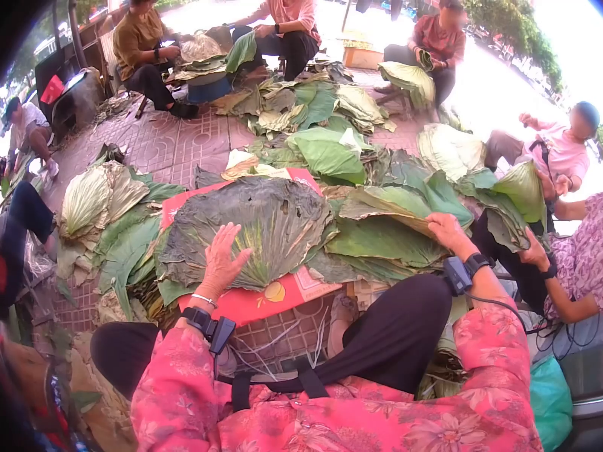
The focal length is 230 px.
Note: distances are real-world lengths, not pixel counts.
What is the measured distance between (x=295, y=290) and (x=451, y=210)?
0.83m

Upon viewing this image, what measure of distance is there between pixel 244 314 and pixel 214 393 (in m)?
0.21

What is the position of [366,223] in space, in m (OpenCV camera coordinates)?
(0.177, -0.007, 0.613)

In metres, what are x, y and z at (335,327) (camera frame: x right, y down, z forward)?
(0.098, 0.305, 0.640)

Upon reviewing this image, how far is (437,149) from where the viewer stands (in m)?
1.08

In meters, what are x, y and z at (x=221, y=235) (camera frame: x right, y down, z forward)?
(-0.162, 0.018, 0.450)

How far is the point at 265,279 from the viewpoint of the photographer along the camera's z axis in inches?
19.40

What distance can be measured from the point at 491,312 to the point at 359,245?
353 mm

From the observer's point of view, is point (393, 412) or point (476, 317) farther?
point (476, 317)

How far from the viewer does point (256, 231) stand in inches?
22.16

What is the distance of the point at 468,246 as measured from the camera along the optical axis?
14.29 inches

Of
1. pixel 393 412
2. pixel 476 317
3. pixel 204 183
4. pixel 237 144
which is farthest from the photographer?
pixel 237 144

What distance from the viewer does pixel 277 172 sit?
2.268 ft

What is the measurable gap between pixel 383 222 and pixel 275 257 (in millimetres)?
315

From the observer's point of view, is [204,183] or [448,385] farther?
[204,183]

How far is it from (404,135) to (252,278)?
4.022 ft

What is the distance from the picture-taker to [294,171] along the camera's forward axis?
716mm

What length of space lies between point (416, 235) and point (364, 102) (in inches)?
39.82

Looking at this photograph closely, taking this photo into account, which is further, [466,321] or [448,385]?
[448,385]

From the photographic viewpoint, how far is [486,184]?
515mm

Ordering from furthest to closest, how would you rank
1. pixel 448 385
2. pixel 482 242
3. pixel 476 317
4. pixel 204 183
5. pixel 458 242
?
pixel 204 183 → pixel 482 242 → pixel 448 385 → pixel 458 242 → pixel 476 317

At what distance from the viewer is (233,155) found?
101.3 cm

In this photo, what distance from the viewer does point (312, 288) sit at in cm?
53.5
